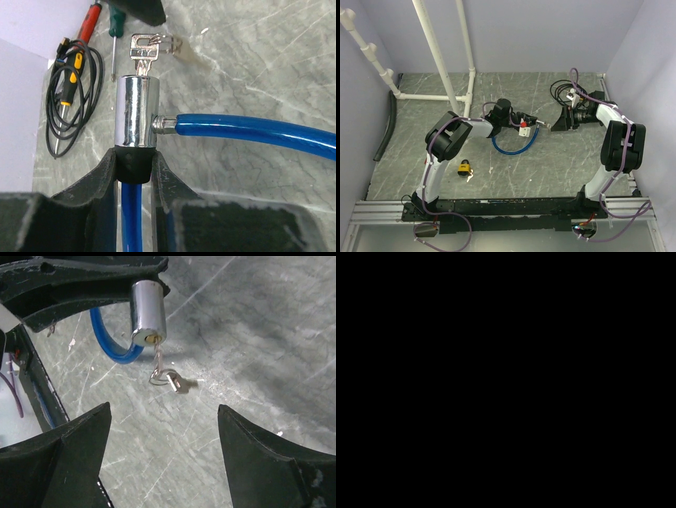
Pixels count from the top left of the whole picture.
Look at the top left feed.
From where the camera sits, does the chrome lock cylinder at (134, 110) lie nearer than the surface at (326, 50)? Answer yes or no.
Yes.
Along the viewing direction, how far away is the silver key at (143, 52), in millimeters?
129
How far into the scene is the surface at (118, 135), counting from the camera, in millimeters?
124
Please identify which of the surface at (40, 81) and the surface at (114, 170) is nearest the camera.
surface at (114, 170)
